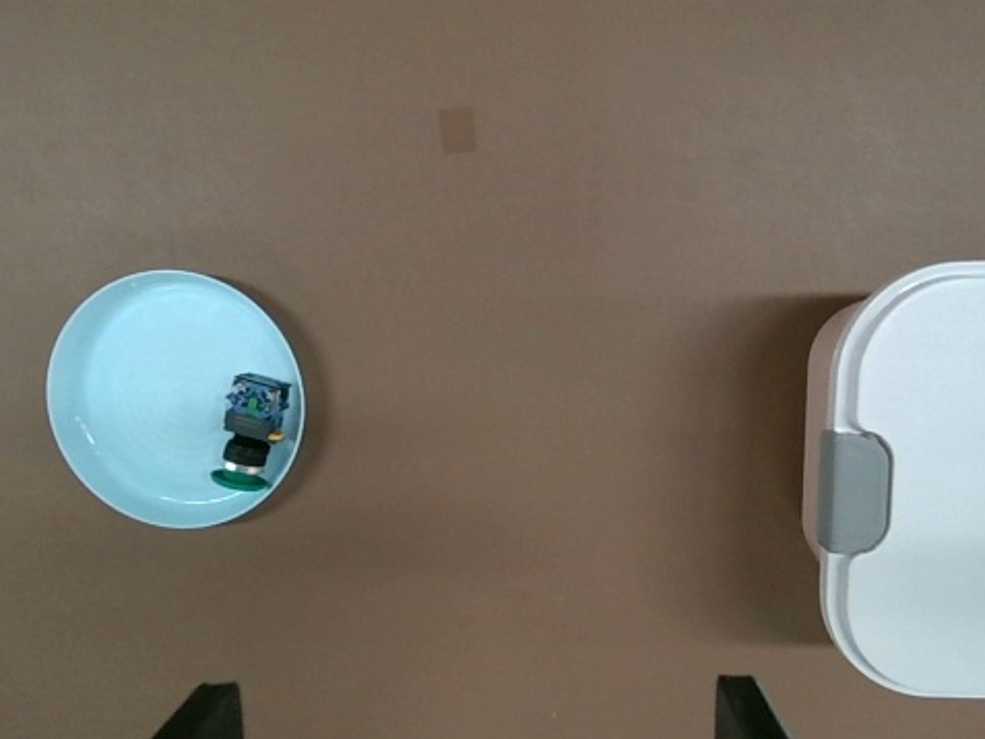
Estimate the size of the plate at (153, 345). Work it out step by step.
Physical size ≈ 18.5 cm
Edge pixels: (176, 271), (176, 527)
Size in the image = 527 - 271 = 256 px
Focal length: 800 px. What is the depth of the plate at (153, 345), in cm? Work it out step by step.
Depth = focal length · physical size / size in the image = 800 · 18.5 / 256 = 57.8 cm
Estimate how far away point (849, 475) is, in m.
0.413
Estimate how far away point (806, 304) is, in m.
0.555
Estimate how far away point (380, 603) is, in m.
0.599
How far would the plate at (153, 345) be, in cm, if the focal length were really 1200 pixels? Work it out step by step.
Depth = focal length · physical size / size in the image = 1200 · 18.5 / 256 = 86.7 cm
